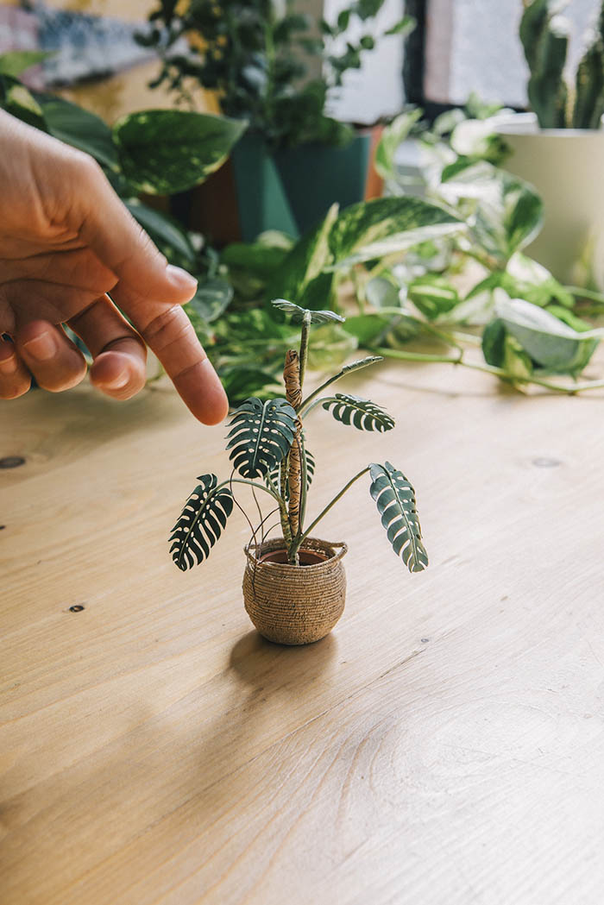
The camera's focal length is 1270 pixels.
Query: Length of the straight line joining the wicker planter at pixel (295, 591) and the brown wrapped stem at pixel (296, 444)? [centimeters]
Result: about 5.1 centimeters
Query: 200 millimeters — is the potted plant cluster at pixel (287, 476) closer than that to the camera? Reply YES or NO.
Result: NO
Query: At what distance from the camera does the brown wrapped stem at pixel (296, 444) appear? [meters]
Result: about 0.437 meters
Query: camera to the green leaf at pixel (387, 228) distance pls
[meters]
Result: about 0.690 meters
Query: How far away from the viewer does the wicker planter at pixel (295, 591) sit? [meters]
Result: about 0.440 meters
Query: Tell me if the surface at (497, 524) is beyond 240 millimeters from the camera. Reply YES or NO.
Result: YES
